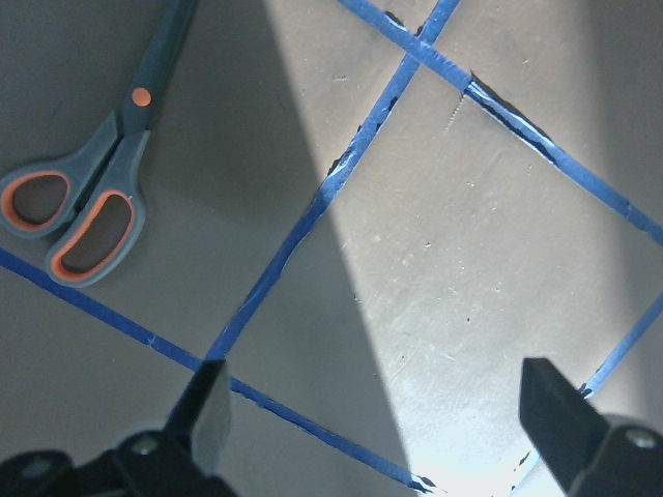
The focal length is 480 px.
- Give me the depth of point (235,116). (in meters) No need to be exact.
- The depth is 0.26 meters.
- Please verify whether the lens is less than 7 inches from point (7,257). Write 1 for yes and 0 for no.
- 0
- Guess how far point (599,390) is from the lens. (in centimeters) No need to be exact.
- It's roughly 32 centimeters from the lens.
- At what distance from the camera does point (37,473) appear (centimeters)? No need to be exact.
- Roughly 9 centimeters from the viewpoint.
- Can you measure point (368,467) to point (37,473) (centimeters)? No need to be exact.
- Looks like 26 centimeters.
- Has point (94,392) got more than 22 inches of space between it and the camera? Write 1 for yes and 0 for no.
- 0
